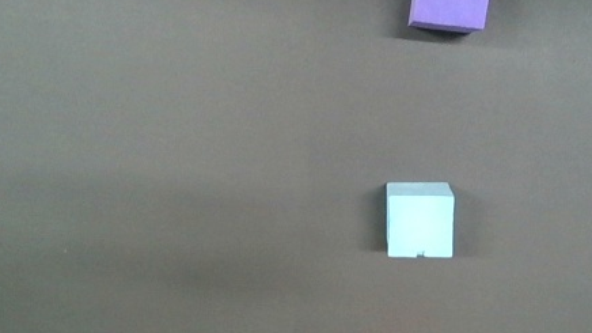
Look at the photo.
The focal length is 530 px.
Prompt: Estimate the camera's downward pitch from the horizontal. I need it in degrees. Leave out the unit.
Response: 77

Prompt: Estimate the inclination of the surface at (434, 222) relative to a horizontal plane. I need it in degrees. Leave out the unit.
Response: 3

